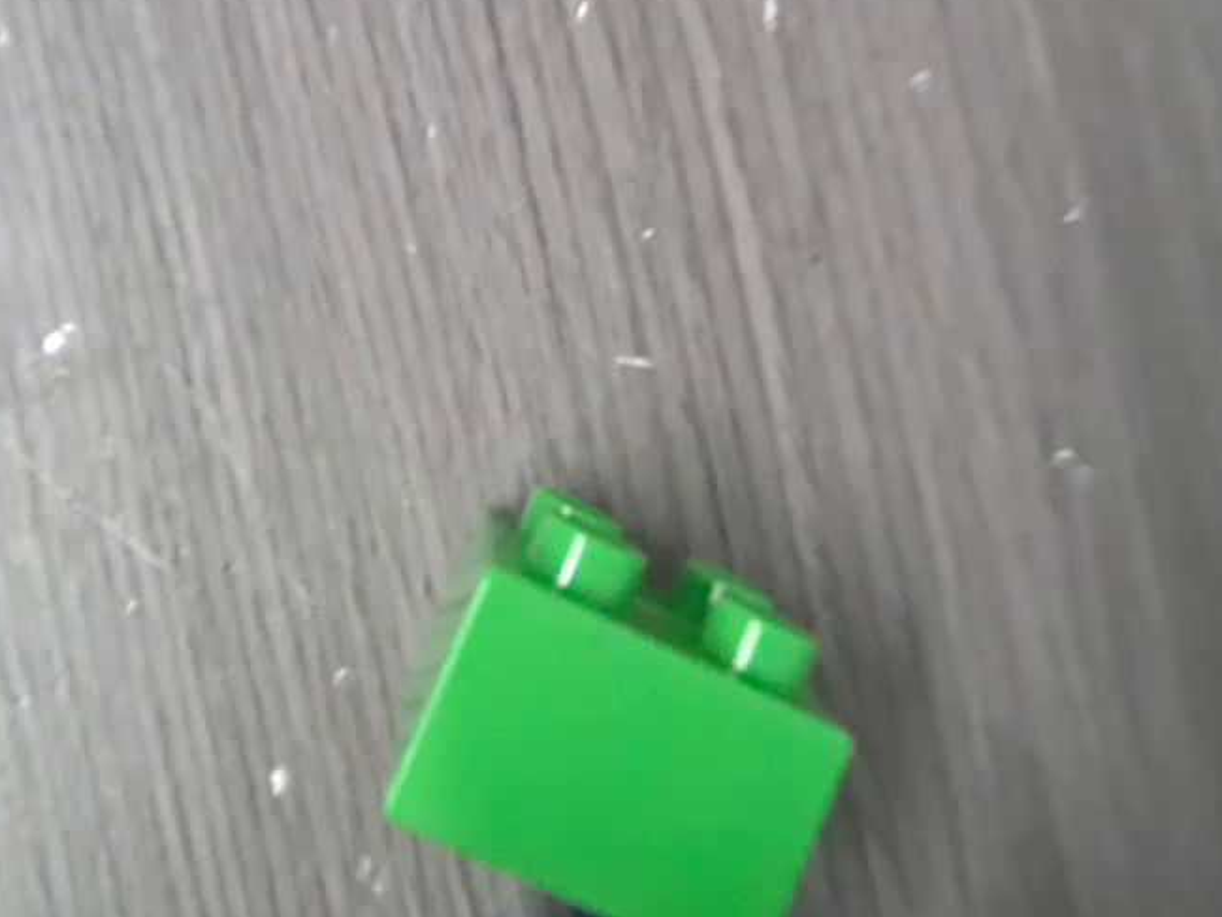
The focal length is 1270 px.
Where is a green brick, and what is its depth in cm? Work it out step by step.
Pixel: (626, 763)
Edge pixels: (448, 649), (828, 814)
Apparent size = sqrt((828 - 448)**2 + (814 - 649)**2) = 414 px
Real size ~ 3.2 cm
Distance = focal length * real size / apparent size = 1270 * 3.2 / 414 = 9.8 cm
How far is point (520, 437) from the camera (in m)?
0.128
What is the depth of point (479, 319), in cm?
12.7
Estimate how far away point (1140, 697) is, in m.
0.135
